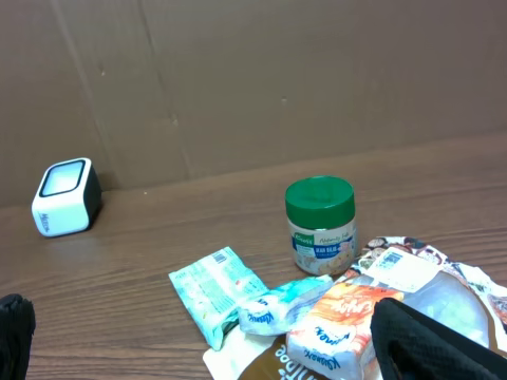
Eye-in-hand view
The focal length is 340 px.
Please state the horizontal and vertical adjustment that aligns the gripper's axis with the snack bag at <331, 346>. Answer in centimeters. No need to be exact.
Right 7 centimeters / down 10 centimeters

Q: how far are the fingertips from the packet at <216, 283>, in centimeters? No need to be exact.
26 centimeters

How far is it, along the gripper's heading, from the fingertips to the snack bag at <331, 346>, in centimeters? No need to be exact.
8 centimeters

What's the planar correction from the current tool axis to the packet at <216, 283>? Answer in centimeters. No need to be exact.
Right 1 centimeter / down 16 centimeters

